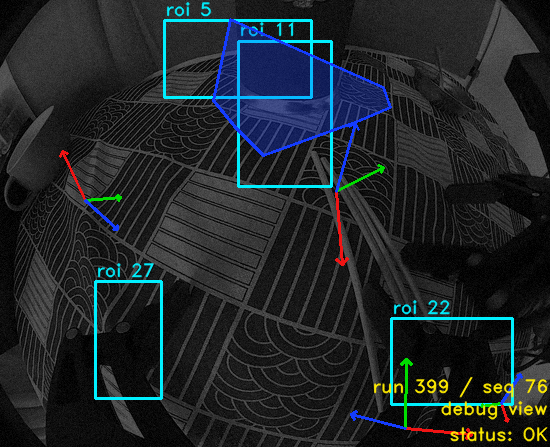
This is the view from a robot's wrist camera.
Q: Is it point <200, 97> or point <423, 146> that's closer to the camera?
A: point <423, 146>
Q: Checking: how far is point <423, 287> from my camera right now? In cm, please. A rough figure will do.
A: 12
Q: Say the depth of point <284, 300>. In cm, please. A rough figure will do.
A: 12
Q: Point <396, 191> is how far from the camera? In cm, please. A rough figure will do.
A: 15
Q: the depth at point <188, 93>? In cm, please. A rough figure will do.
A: 20
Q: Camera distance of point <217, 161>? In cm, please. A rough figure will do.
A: 16
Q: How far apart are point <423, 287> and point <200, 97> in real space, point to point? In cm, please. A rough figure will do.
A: 28
